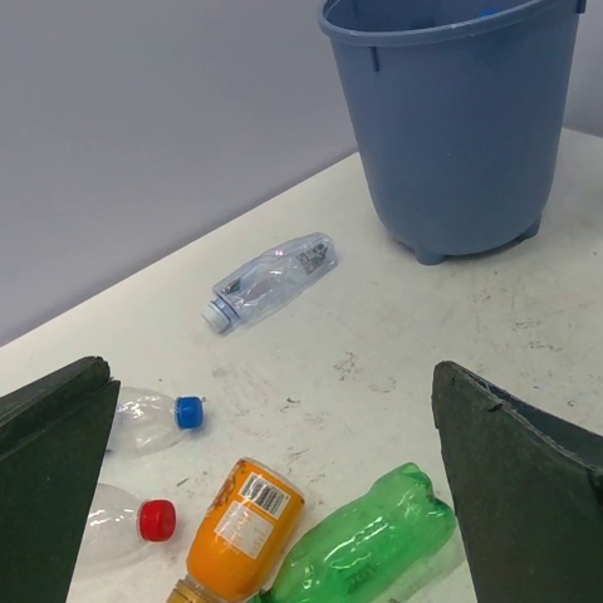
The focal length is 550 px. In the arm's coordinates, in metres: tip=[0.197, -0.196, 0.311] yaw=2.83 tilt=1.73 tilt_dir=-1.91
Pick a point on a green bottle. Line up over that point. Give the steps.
Green bottle: at (363, 542)
Spot straight below the gripper: below the image
Offset right in the image: about 0.000 m
Offset up in the image: about 0.072 m
Image right, in the arm's axes = (cos(yaw), sin(yaw)) = (cos(2.83), sin(2.83)) = (-0.952, 0.307)
Image up, in the arm's axes = (-sin(yaw), cos(yaw)) = (-0.307, -0.952)
Move = offset right * image right + offset up * image up = 0.000 * (-0.952, 0.307) + 0.072 * (-0.307, -0.952) = (-0.022, -0.069) m
Goal = tip + move = (0.197, -0.196) + (-0.022, -0.069) = (0.175, -0.265) m
Distance to move = sqrt((-0.022)^2 + (-0.069)^2) = 0.072 m
Lined up before moving (within 0.02 m)? 0.072 >= 0.02, so no
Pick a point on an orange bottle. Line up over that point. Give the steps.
Orange bottle: at (243, 529)
Spot straight below the gripper: below the image
Offset right in the image: about -0.084 m
Offset up in the image: about 0.083 m
Image right, in the arm's axes = (cos(yaw), sin(yaw)) = (cos(2.83), sin(2.83)) = (-0.952, 0.307)
Image up, in the arm's axes = (-sin(yaw), cos(yaw)) = (-0.307, -0.952)
Move = offset right * image right + offset up * image up = -0.084 * (-0.952, 0.307) + 0.083 * (-0.307, -0.952) = (0.054, -0.105) m
Goal = tip + move = (0.197, -0.196) + (0.054, -0.105) = (0.251, -0.301) m
Distance to move = sqrt(0.054^2 + (-0.105)^2) = 0.118 m
Lined up before moving (within 0.02 m)? 0.118 >= 0.02, so no
